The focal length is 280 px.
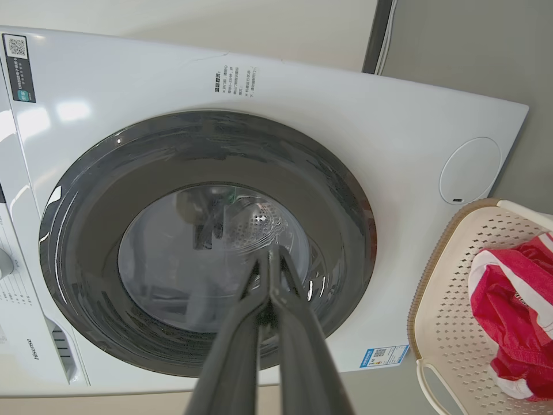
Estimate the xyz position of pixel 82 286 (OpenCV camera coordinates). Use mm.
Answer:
(-288, 118, 403)

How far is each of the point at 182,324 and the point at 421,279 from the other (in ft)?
1.38

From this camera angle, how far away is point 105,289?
42.2 centimetres

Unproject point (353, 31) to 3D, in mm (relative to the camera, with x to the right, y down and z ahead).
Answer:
(190, -431, 690)

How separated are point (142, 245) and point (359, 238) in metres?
0.34

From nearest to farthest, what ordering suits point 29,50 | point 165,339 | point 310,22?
point 29,50
point 165,339
point 310,22

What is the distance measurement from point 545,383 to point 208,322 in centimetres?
50.9

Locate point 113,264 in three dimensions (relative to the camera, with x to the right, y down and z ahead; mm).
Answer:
(-243, 86, 410)

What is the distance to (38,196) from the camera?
371mm

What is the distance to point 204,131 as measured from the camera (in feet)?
1.05

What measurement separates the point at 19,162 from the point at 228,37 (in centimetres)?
49.7

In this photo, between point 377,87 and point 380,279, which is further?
point 380,279

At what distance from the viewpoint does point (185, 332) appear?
51.0 cm

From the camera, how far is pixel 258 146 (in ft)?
1.10

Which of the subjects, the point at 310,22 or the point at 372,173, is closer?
the point at 372,173

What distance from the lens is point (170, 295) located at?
49.4cm

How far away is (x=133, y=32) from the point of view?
59.8cm

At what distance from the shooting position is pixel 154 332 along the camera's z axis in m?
0.48

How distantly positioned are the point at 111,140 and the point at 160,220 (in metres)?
0.15

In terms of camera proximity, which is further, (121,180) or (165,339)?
(165,339)

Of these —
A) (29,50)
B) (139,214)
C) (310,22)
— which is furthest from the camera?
(310,22)

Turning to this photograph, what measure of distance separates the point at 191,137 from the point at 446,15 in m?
0.59

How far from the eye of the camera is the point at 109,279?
1.373 feet
